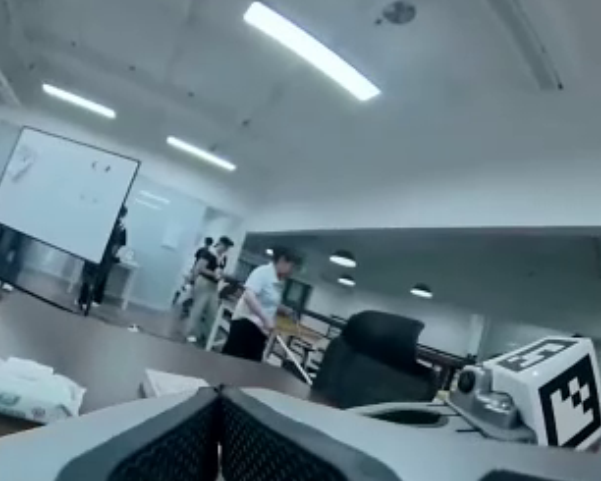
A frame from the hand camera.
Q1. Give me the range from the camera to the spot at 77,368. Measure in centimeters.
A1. Estimated at 52.4 cm.

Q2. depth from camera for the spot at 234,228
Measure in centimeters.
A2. Somewhere near 594.9 cm.

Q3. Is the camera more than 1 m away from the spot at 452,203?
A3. yep

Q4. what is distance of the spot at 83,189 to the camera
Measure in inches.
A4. The depth is 73.9 in.

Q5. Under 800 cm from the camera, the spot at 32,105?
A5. yep

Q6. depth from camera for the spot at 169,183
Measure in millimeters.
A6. The spot at 169,183 sits about 5164 mm away.

